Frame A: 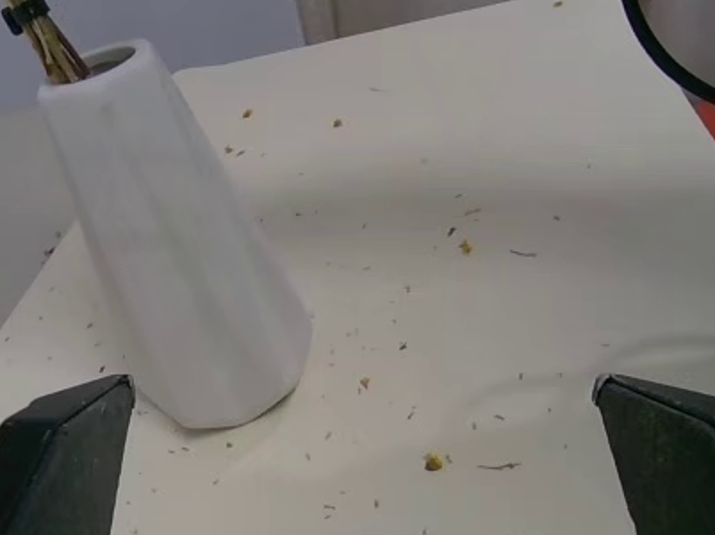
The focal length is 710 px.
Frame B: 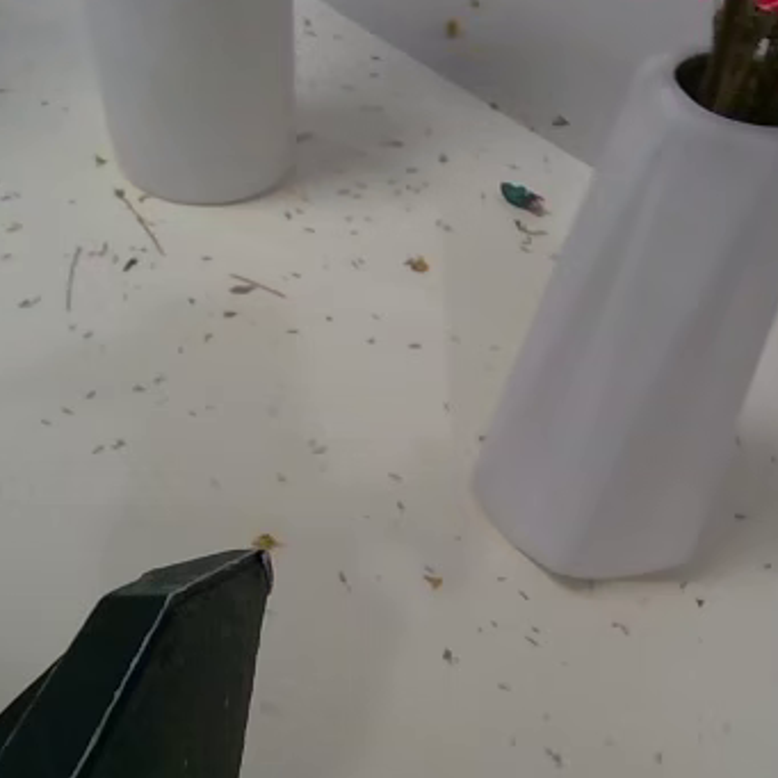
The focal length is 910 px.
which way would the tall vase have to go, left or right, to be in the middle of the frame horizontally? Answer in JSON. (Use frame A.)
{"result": "right"}
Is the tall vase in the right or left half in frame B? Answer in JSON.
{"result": "right"}
